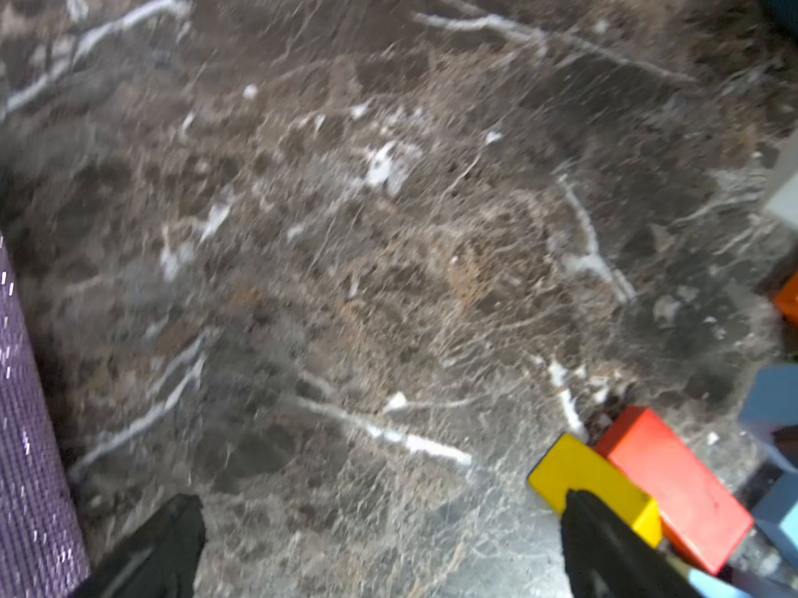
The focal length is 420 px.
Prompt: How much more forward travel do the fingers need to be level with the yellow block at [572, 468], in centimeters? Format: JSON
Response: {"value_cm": 7}

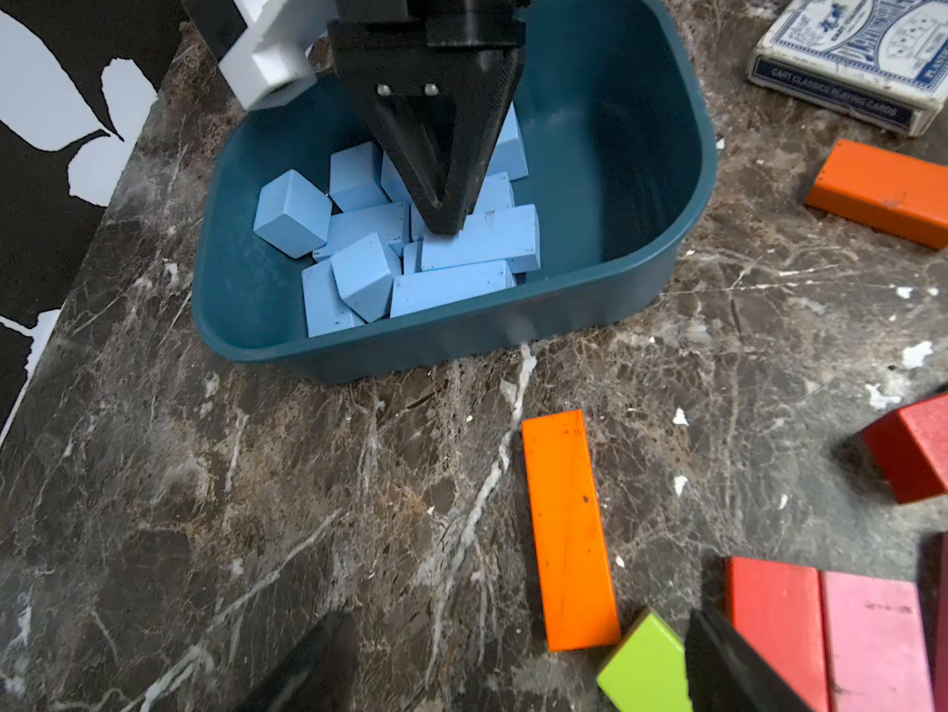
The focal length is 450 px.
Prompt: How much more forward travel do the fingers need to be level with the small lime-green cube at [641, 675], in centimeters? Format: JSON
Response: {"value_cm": 3}

